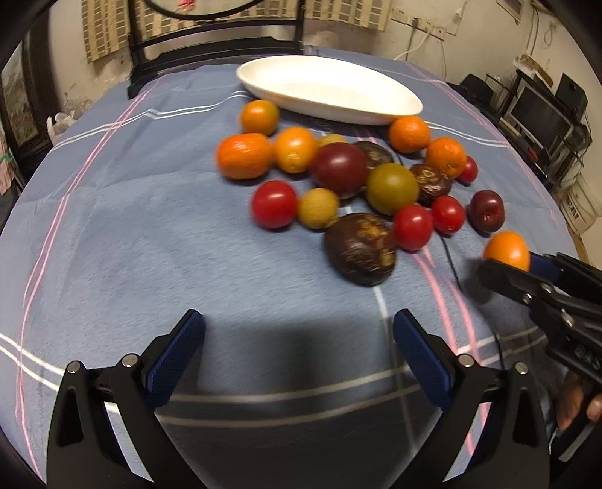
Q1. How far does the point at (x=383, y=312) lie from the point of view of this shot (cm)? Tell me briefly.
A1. Approximately 12.1 cm.

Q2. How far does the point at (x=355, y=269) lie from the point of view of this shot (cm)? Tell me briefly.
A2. Approximately 11.7 cm.

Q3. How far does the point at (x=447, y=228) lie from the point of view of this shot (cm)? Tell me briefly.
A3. Approximately 14.5 cm.

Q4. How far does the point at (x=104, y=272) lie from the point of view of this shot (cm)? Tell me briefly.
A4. Approximately 11.7 cm.

